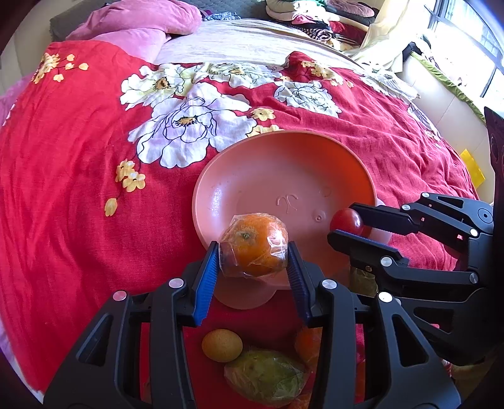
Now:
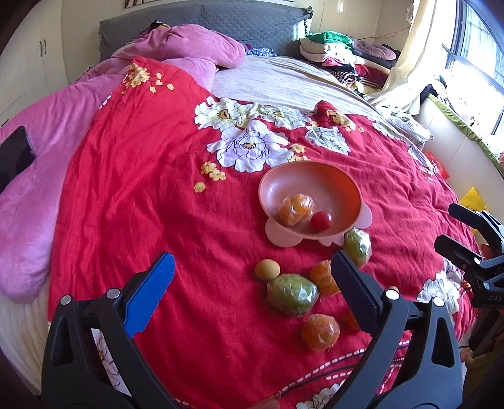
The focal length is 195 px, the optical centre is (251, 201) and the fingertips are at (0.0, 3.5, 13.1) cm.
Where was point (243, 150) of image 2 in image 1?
[176, 129]
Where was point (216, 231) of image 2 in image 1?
[134, 288]
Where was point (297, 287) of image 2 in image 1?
[270, 383]
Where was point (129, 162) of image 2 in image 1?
[36, 186]
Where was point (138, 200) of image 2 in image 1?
[52, 237]
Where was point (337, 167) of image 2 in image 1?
[328, 138]
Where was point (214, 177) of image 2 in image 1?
[129, 187]
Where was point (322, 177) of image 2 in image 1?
[306, 157]
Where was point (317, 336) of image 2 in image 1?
out of view
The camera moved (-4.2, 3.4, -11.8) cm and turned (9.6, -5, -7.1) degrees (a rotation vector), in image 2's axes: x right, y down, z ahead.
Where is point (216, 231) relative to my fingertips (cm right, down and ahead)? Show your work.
Same point in image 1: (134, 288)
Lens distortion: too large to triangulate
Depth ≈ 22.7 cm
Right of the camera ≈ -4.1 cm
Down from the camera ≈ 3.7 cm
Offset = (right, down, depth) - fingertips = (-4.1, 3.7, 22.7) - (0.0, 3.5, 13.1) = (-4.1, 0.2, 9.6) cm
Is that point where the fingertips would close? no
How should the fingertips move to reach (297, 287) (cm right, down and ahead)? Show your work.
Same point in image 1: (270, 383)
Lens distortion: too large to triangulate
Depth ≈ 17.6 cm
Right of the camera ≈ 4.5 cm
Down from the camera ≈ 8.6 cm
Offset = (right, down, depth) - fingertips = (4.5, 8.6, 17.6) - (0.0, 3.5, 13.1) = (4.5, 5.1, 4.5) cm
Is that point where the fingertips would close? no
